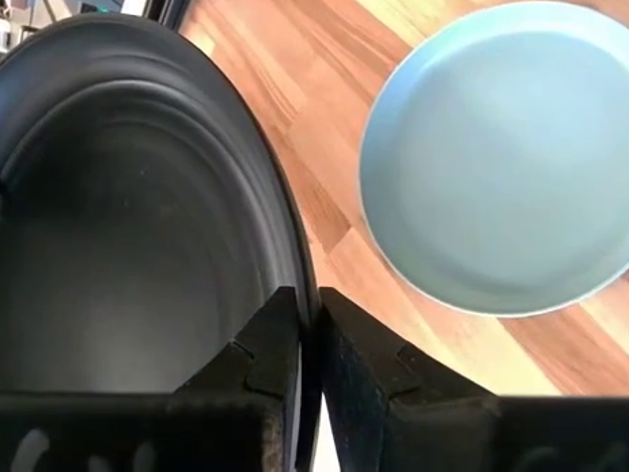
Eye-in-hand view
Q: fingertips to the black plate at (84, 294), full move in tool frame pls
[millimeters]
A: left: 82, then down: 25, then forward: 54
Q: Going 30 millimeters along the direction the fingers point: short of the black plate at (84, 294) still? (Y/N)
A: Y
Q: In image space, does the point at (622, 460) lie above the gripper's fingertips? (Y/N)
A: N
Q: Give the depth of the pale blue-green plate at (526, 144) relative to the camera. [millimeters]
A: 267
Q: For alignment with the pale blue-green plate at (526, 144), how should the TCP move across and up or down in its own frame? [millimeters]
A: right: 145, then up: 14
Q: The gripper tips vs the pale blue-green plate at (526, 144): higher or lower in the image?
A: lower
